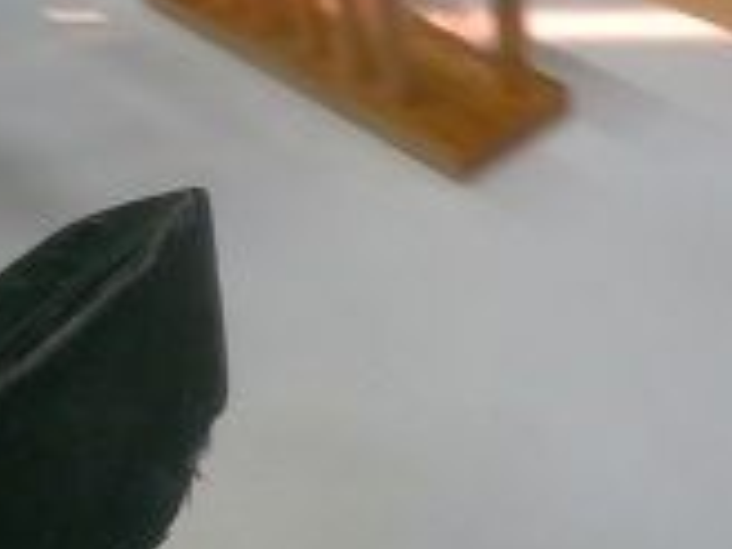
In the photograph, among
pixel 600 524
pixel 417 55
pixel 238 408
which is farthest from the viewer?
pixel 417 55

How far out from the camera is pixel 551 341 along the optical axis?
32.2 centimetres

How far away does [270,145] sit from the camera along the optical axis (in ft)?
1.401

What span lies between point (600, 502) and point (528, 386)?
0.158 ft

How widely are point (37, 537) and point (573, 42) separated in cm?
42.8

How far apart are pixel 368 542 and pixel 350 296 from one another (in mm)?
98

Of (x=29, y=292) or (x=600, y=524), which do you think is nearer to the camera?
(x=29, y=292)

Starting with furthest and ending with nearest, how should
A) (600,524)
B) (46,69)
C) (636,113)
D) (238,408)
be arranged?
(46,69) > (636,113) > (238,408) > (600,524)

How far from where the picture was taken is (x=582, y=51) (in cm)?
45.2

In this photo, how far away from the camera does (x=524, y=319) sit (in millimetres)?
331

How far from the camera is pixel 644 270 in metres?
0.340

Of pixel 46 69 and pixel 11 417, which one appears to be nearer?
pixel 11 417

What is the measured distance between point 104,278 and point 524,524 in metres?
0.218

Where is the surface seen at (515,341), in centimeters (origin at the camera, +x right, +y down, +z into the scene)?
(5.0, 2.2, 32.5)

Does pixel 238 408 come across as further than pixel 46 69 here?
No

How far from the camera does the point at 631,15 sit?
0.473m

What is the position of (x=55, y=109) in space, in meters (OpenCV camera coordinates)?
(-0.134, -0.075, 0.466)

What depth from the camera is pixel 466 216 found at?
37.6cm

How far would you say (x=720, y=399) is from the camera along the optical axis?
0.962 ft

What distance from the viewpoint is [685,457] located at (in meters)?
0.281

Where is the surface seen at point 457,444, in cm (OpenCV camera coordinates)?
(2.9, 5.1, 29.9)

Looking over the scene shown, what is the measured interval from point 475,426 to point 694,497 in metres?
0.069

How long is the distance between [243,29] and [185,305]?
1.341ft
